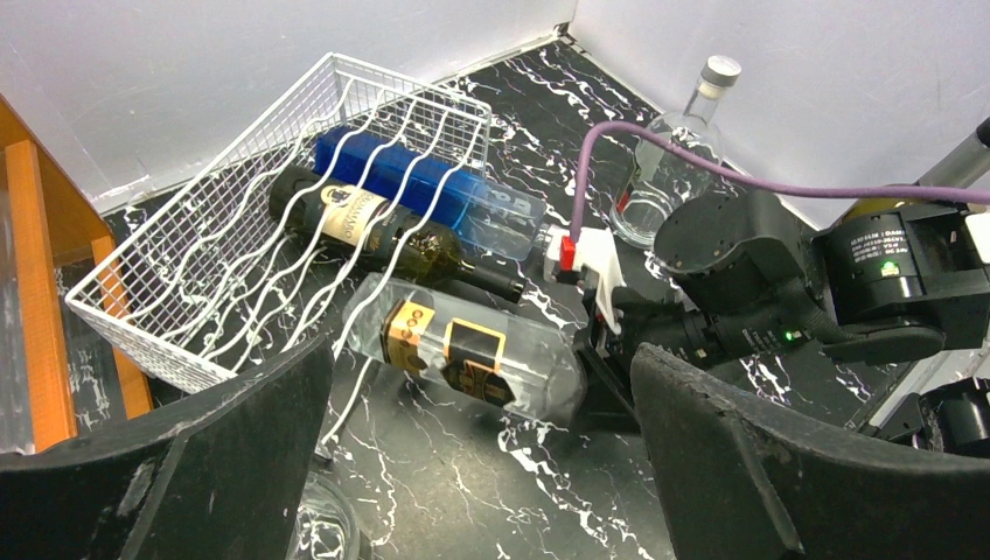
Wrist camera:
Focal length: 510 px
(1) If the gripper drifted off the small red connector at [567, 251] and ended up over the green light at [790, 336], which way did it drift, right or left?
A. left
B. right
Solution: B
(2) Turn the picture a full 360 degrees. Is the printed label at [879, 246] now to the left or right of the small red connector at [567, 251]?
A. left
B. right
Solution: B
